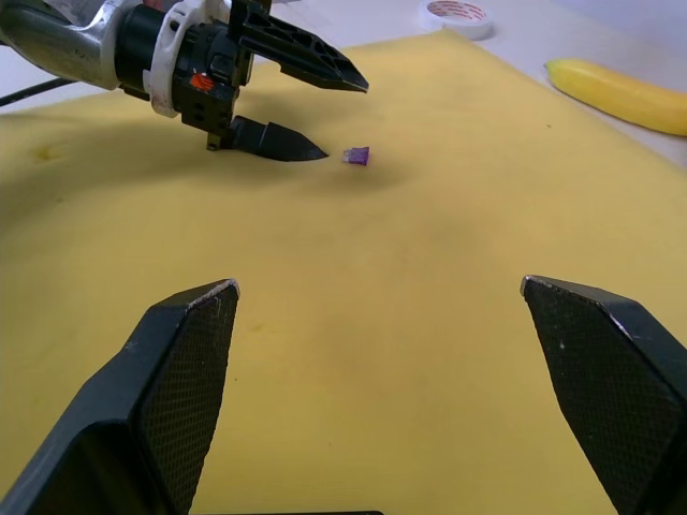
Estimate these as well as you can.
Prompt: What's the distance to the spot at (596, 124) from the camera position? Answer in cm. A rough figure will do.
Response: About 36cm

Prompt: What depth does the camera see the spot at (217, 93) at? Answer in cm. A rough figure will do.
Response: About 23cm

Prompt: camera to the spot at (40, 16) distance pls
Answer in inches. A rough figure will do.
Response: About 9in

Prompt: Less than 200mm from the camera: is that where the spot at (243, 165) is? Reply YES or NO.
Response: NO

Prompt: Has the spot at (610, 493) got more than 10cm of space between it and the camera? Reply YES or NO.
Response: NO

